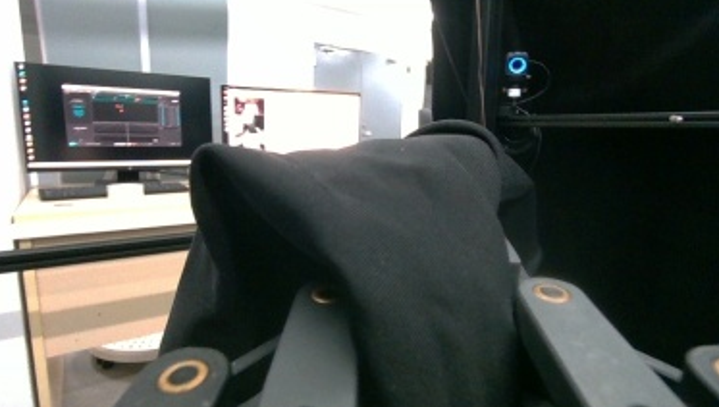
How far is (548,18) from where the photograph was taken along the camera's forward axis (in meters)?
1.460

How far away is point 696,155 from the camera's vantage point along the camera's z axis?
1.109 metres

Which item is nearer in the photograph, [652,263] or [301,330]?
[301,330]

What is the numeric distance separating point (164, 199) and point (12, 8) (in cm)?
89.3

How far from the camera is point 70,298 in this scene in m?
1.196

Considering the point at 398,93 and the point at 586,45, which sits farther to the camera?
the point at 398,93

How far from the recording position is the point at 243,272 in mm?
96

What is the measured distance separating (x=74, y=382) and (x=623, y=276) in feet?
6.518

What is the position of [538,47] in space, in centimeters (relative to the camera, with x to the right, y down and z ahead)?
(65.4, -56.9, 150.1)

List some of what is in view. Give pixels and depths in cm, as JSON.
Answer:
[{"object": "cloth", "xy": [396, 253], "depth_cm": 7.5}]

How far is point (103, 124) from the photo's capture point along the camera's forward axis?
1.498 metres

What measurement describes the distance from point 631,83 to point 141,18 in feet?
5.878

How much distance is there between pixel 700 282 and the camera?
1121 millimetres

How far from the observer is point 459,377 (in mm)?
66

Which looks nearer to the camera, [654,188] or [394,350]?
[394,350]

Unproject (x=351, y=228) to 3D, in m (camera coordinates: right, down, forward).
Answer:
(-0.001, 0.005, 0.076)

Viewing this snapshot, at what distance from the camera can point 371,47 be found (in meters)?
5.176

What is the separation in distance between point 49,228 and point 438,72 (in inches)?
49.02
